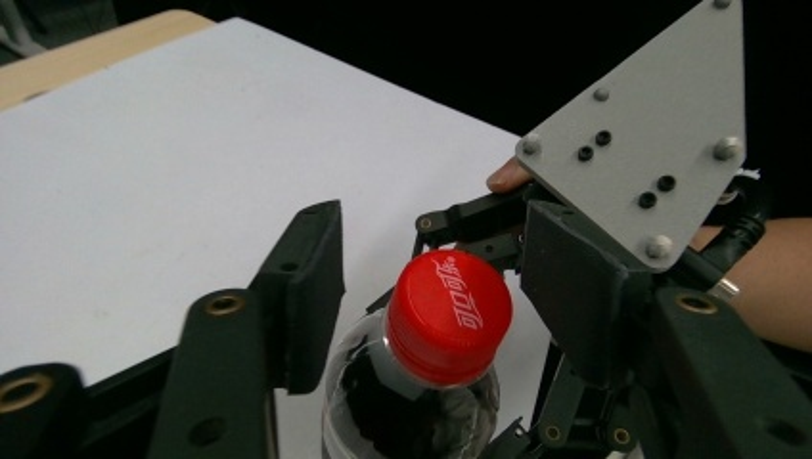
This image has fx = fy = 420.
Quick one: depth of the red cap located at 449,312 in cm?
Roughly 10.2 centimeters.

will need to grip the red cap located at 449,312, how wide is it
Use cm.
I'd estimate 2.9 centimeters.

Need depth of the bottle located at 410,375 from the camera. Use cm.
11.1 centimeters.

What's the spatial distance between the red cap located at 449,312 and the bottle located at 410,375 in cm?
I'd say 2.3 centimeters.

